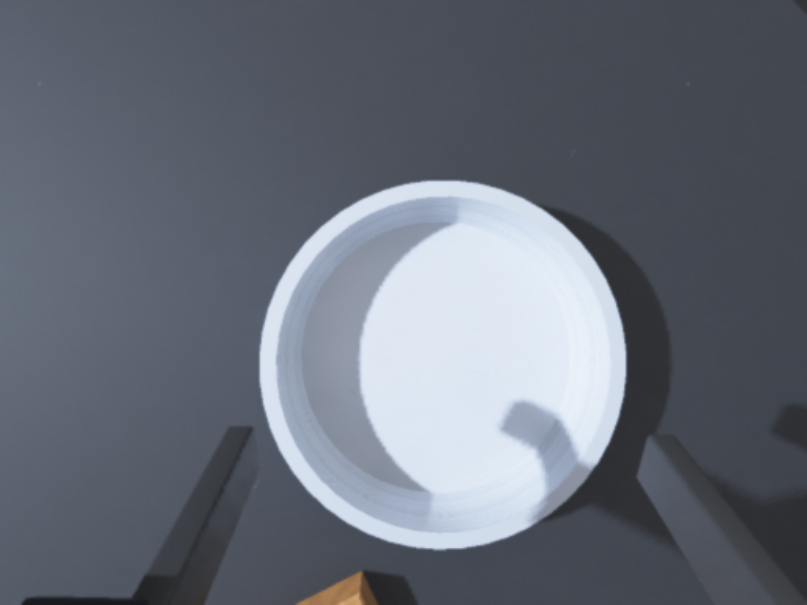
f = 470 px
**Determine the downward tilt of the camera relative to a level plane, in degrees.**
87°.

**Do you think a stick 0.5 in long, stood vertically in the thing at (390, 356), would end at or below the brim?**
Yes.

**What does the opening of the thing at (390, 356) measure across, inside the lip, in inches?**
4.2 in.

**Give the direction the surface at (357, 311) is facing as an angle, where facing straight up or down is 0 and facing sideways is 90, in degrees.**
0°.

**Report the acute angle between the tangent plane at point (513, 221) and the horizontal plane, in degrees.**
83°.

